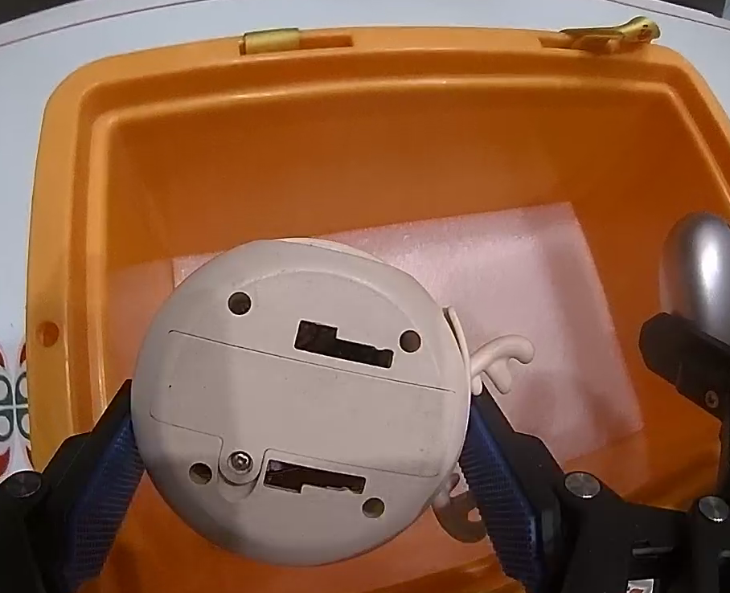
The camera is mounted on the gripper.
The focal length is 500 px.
Relative to the camera, the beige round gadget at (301, 405) sits at a depth of 9 cm.
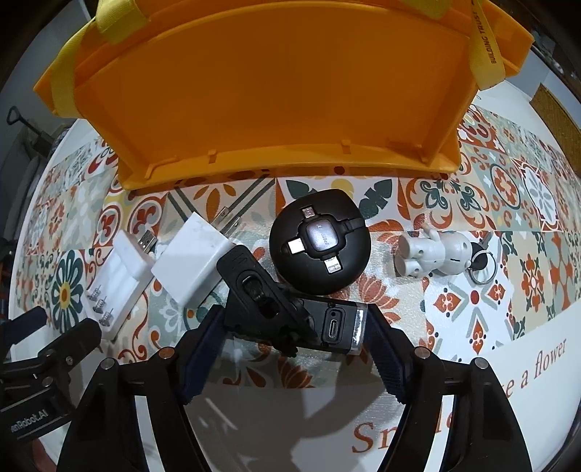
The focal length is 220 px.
Relative to the camera, the point at (441, 279) sits at a depth of 12 cm.
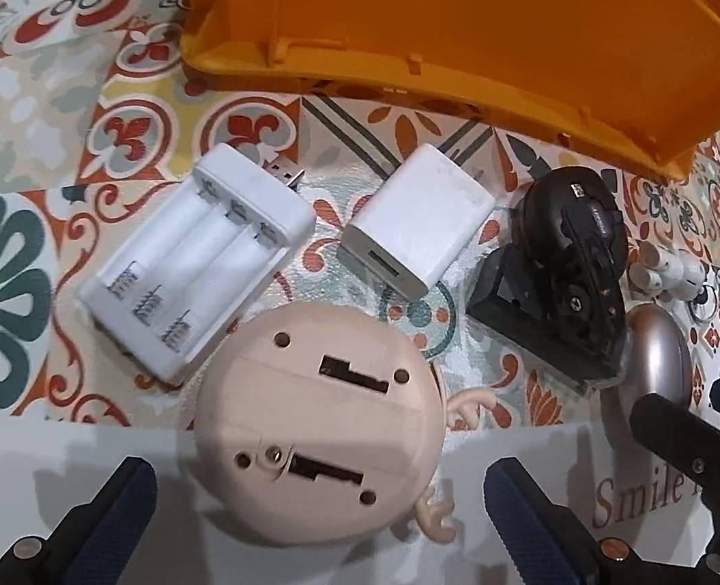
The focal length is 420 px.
Relative to the camera, the white power adapter at (417, 230) sits at a depth of 14 cm.
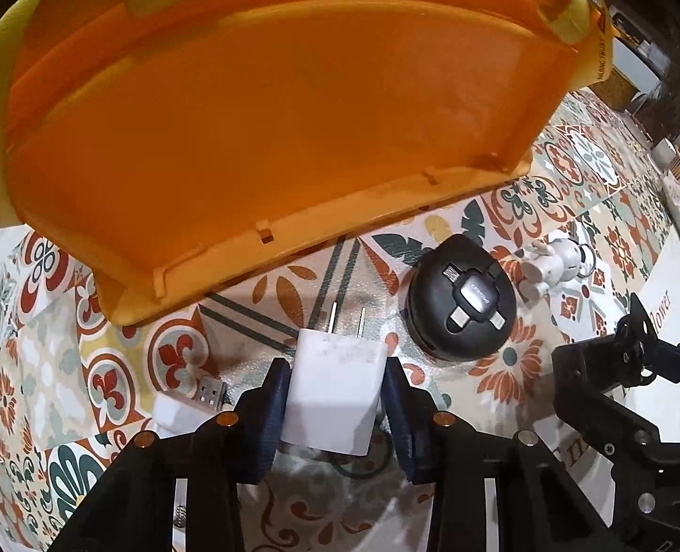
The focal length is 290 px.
Relative to the camera, the tablecloth at (571, 199) sits at a depth of 18 cm.
